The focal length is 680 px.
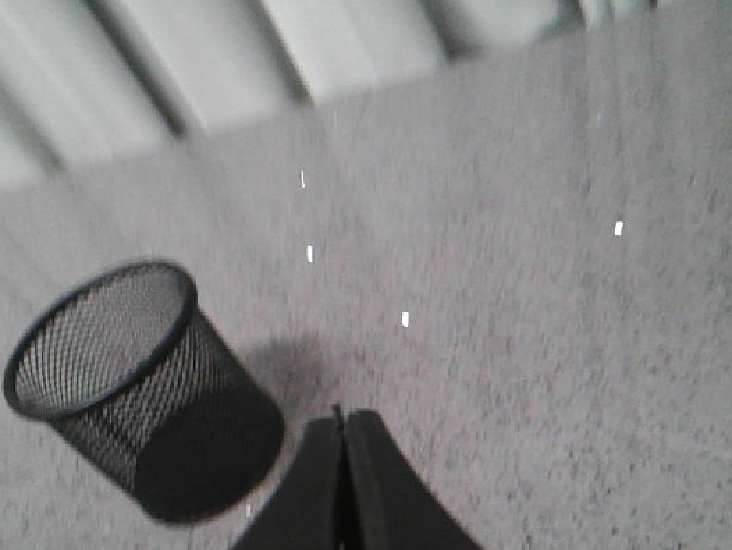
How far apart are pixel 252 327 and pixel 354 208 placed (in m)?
0.114

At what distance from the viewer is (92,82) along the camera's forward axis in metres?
0.651

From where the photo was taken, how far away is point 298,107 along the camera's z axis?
629 millimetres

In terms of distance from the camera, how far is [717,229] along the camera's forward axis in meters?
0.337

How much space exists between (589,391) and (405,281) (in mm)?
129

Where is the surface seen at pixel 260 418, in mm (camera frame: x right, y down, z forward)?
(-50, 68, 322)

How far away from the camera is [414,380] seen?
333 mm

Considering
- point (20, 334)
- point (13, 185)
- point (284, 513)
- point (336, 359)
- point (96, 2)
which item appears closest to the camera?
point (284, 513)

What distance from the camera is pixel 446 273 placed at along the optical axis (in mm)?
383

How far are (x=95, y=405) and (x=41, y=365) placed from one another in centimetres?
7.4

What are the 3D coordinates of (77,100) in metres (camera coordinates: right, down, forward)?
(-0.286, -0.172, 0.672)

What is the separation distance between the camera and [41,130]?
0.732 meters

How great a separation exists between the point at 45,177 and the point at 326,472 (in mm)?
735

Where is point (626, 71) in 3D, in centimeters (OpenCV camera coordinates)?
(17.5, -13.7, 46.9)

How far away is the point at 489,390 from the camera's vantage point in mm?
313

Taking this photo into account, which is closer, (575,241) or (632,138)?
(575,241)

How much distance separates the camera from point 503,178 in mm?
429

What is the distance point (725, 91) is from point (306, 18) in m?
0.337

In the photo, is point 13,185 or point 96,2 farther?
point 13,185

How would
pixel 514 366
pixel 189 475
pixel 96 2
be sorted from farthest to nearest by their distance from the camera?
pixel 96 2 > pixel 514 366 > pixel 189 475

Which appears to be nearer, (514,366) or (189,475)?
(189,475)

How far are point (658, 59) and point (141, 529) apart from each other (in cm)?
42.6

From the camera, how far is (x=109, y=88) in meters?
0.656
